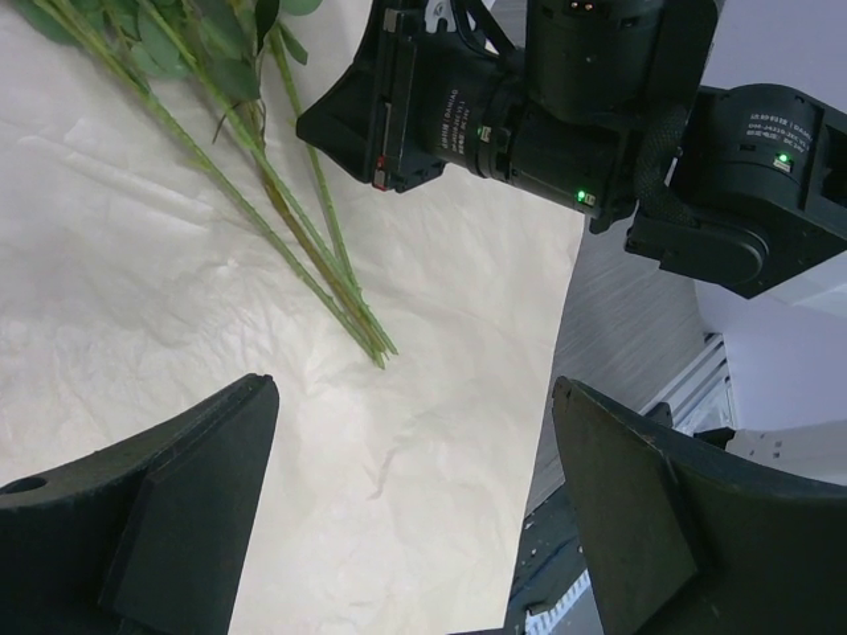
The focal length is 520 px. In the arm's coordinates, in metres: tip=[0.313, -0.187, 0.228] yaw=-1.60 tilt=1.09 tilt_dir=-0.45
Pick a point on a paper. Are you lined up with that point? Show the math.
Paper: pixel (142, 294)
Spot straight below the gripper: (200, 366)
Error right in the image ≈ -0.034 m
Error up in the image ≈ 0.041 m
Image right, in the arm's axes = (cos(yaw), sin(yaw)) = (cos(-1.60), sin(-1.60)) = (-0.029, -1.000)
Image up, in the arm's axes = (-sin(yaw), cos(yaw)) = (1.000, -0.029)
Move = error right · image right + error up · image up = -0.034 · (-0.029, -1.000) + 0.041 · (1.000, -0.029) = (0.042, 0.033) m
New position = tip + move = (0.313, -0.187) + (0.042, 0.033) = (0.355, -0.154) m
Length of the move = √(0.042² + 0.033²) = 0.053 m
Lined up (within 0.02 m)? 0.053 ≥ 0.02, so no
